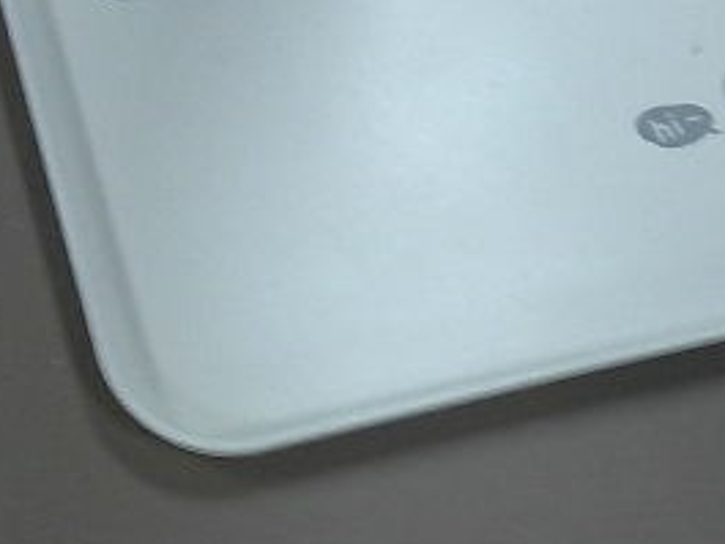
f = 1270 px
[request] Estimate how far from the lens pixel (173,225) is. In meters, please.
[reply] about 0.371 m
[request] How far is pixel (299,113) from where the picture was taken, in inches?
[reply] about 15.7 in
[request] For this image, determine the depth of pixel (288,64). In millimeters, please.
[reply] about 407 mm
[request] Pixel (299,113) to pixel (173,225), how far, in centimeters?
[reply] about 5.7 cm
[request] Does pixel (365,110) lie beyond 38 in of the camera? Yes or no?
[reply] no
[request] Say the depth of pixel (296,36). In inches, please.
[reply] about 16.2 in
